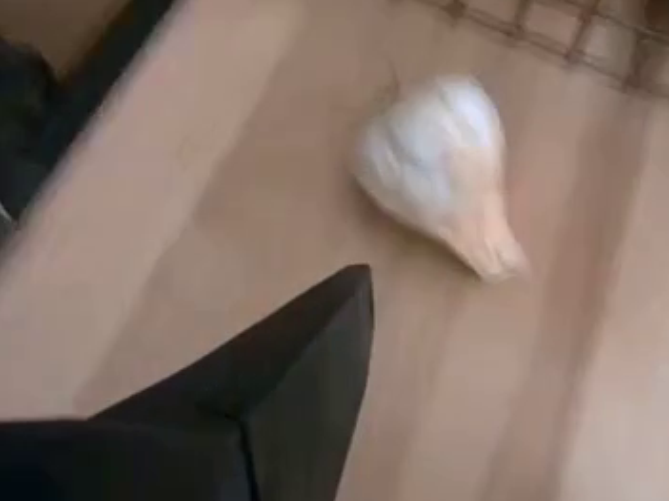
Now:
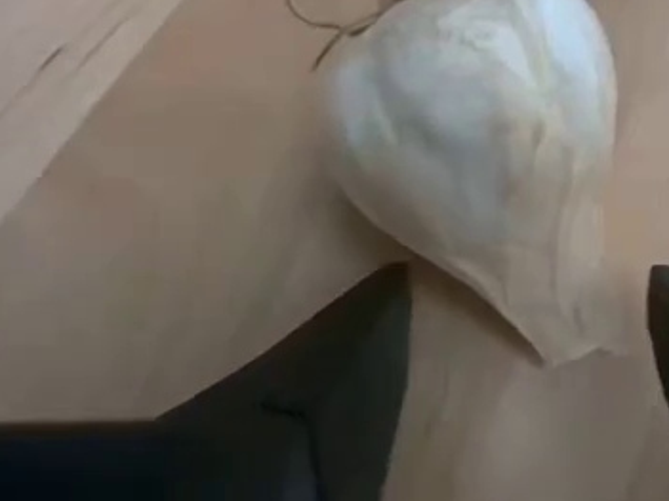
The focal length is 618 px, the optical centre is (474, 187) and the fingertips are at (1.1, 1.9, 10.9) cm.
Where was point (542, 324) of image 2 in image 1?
[478, 254]
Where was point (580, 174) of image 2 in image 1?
[487, 178]
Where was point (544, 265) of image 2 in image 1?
[477, 224]
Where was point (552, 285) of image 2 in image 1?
[482, 234]
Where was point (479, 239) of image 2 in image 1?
[444, 212]
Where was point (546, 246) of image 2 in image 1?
[477, 214]
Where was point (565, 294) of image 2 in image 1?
[488, 238]
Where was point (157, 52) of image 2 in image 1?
[248, 133]
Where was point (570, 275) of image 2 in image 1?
[491, 229]
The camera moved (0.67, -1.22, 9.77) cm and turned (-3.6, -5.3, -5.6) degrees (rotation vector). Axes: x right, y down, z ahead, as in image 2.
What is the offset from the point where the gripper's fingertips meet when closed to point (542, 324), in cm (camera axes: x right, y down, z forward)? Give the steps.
Same point in image 1: (478, 254)
Lens distortion: small
Without the rotation = (478, 254) rotated by (3.6, 5.3, 5.6) degrees = (530, 218)
Parallax in y = 218 - 324 = -106 px
Pixels from centre = 218 - 187 = 31 px
Depth = (focal length · move down - pixels from centre · move ahead) / parallax = (618 · (-1.22) - 31 · 9.77) / (-106) = (-753.96 - 302.87) / (-106) = -1056.83 / (-106) = 10.0 cm
Right of the camera = (x - centre x) · depth / focal length = (542 - 474) · 10.0 / 618 = 1.1 cm
Down from the camera = (y - centre y) · depth / focal length = (324 - 187) · 10.0 / 618 = 2.2 cm
From the fingertips = (right, down, depth) - fingertips = (1.1, 2.2, 10.0) - (1.1, 1.9, 10.9) = (0.0, 0.3, -0.9) cm
If I closed now, would that point be between the fingertips? yes
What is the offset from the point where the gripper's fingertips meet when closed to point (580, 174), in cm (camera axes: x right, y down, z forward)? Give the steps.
Same point in image 1: (487, 178)
Lens distortion: small
Without the rotation = (487, 178) rotated by (3.6, 5.3, 5.6) degrees = (547, 143)
Parallax in x = 547 - 580 = -33 px
Pixels from centre = 547 - 474 = 73 px
Depth = (focal length · move right - pixels from centre · move ahead) / parallax = (618 · 0.67 - 73 · 9.77) / (-33) = (414.06 - 713.21) / (-33) = -299.15 / (-33) = 9.1 cm
Right of the camera = (x - centre x) · depth / focal length = (580 - 474) · 9.1 / 618 = 1.6 cm
Down from the camera = (y - centre y) · depth / focal length = (174 - 187) · 9.1 / 618 = -0.2 cm
From the fingertips = (right, down, depth) - fingertips = (1.6, -0.2, 9.1) - (1.1, 1.9, 10.9) = (0.5, -2.1, -1.8) cm
If I closed now, would that point be between the fingertips? no
